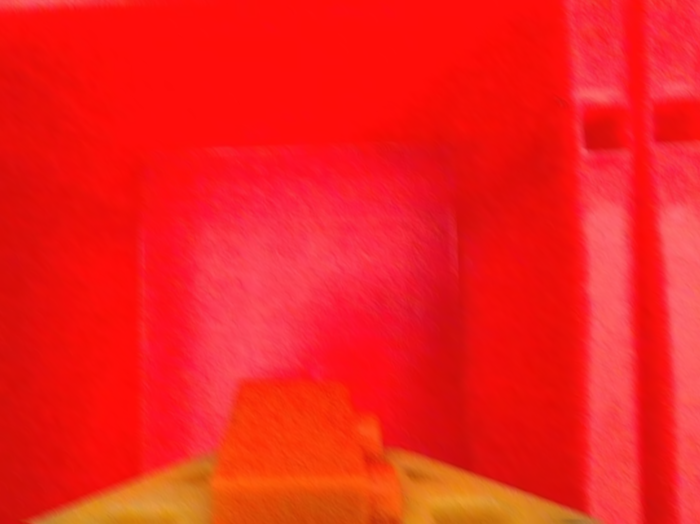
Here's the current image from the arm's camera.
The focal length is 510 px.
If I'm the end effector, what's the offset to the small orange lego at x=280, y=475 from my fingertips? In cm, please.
left: 0.4; up: 2.3; back: 2.2

